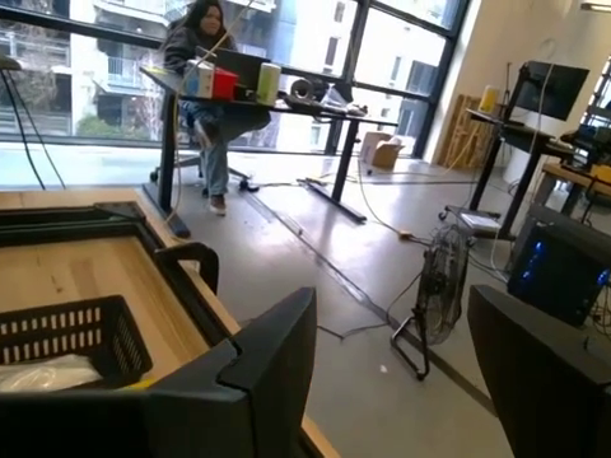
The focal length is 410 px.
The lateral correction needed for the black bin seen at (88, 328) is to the left.
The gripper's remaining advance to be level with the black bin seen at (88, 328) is 0.237 m.
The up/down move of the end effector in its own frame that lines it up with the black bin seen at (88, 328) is 0.172 m down.
